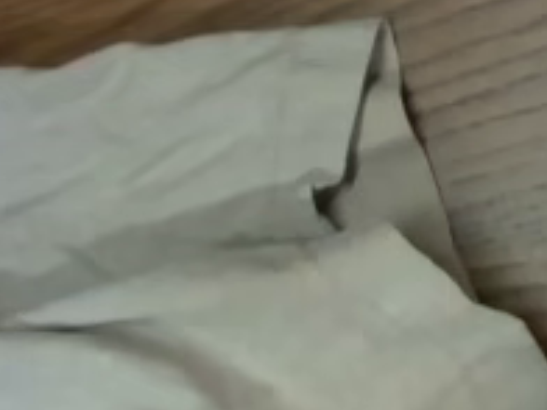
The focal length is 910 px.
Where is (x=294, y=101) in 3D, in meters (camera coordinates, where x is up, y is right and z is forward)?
(0.038, 0.009, 0.343)

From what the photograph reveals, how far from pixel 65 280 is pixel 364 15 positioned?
0.524 ft

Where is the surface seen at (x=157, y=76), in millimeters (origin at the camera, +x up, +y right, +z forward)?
(49, -42, 365)

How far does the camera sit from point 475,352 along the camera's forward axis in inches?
12.43

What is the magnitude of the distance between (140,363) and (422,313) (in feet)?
0.381

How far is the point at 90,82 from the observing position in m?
0.376

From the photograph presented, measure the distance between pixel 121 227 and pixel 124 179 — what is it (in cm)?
1.9

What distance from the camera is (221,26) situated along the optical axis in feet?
1.162

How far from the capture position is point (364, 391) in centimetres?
33.2

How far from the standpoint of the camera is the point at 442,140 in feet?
1.051

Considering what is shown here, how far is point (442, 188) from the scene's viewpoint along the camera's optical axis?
0.321m

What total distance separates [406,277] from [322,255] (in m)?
0.033

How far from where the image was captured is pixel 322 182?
0.338m

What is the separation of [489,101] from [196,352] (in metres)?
0.148

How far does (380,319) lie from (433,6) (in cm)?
11.4

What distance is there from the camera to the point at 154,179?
14.40 inches

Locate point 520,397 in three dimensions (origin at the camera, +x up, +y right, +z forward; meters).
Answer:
(-0.068, 0.088, 0.309)

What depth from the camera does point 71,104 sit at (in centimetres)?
38.0
